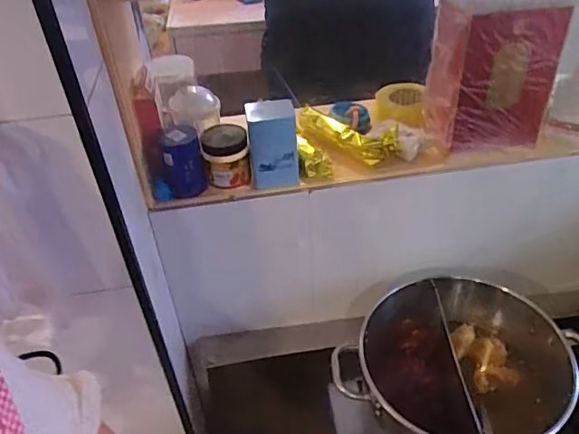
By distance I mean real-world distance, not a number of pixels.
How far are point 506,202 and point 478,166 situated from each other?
115 millimetres

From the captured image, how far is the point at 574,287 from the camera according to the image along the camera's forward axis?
3.685 ft

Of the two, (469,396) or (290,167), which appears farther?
(469,396)

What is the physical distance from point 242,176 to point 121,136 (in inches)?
7.91

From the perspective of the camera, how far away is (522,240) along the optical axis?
1.032 metres

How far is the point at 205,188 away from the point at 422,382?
1.793 ft

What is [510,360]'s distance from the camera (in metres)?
0.965

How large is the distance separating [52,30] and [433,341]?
835 millimetres

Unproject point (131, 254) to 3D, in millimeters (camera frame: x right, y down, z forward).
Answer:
(-217, 52, 729)

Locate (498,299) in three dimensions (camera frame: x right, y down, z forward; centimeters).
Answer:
(37.5, 14.8, 94.9)

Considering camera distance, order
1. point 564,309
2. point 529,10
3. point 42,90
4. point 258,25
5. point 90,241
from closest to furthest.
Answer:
point 42,90 → point 90,241 → point 529,10 → point 564,309 → point 258,25

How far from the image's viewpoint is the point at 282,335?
1.081 metres

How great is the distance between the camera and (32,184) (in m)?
0.608

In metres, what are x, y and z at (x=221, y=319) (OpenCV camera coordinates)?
(-0.138, 0.208, 1.073)

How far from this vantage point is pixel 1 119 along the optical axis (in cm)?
55.7

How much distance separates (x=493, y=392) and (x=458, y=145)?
449mm

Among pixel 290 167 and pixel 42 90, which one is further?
pixel 290 167

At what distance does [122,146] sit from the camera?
762mm

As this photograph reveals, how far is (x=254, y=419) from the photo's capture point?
117.1cm

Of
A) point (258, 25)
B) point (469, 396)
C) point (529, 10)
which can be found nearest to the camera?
point (529, 10)

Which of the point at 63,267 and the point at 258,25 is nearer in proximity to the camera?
the point at 63,267

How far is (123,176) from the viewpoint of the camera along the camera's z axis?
77.7 centimetres

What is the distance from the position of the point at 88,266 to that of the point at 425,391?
65.3 centimetres
